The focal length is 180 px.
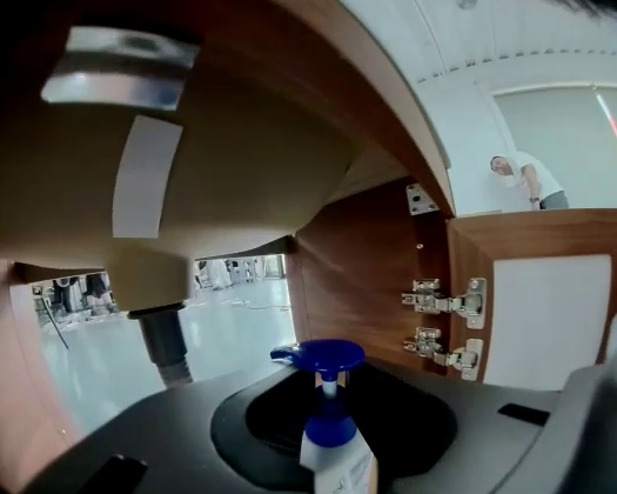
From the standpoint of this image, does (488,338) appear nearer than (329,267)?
Yes

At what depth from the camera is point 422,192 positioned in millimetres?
217

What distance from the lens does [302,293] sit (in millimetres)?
428

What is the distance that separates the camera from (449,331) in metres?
0.18

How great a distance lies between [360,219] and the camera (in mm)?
299

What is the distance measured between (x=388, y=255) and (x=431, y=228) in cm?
7.8

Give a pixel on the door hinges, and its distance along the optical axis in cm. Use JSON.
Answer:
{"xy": [443, 306], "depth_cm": 17.9}

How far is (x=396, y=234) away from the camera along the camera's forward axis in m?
0.25

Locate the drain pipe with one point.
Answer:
[167, 339]

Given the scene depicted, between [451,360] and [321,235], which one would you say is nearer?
[451,360]

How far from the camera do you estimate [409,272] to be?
0.762ft

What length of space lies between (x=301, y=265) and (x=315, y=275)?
0.05m

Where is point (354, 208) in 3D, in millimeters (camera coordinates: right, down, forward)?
(80, -69, 309)

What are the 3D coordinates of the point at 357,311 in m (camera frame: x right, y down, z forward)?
(0.090, 0.118, 0.305)

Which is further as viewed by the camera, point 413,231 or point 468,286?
point 413,231

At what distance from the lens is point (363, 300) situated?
295mm

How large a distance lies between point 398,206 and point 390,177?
0.05 meters

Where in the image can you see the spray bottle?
(339, 473)

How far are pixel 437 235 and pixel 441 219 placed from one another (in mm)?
22

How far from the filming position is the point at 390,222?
256mm
